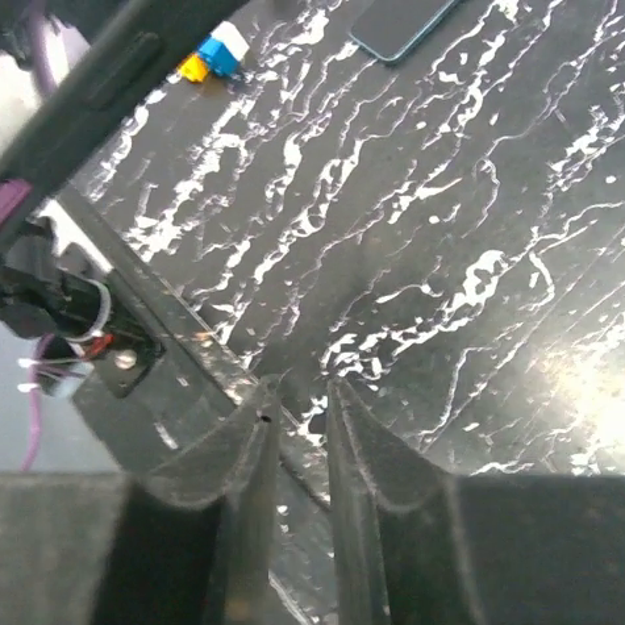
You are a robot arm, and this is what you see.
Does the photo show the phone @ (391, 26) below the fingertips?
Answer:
No.
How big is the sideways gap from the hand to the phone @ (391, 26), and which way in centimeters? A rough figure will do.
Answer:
Best guess: 8 cm right.
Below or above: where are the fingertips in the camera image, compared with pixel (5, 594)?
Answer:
The fingertips appear above pixel (5, 594) in the camera image.
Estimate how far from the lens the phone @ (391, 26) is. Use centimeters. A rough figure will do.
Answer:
I'd estimate 48 cm.
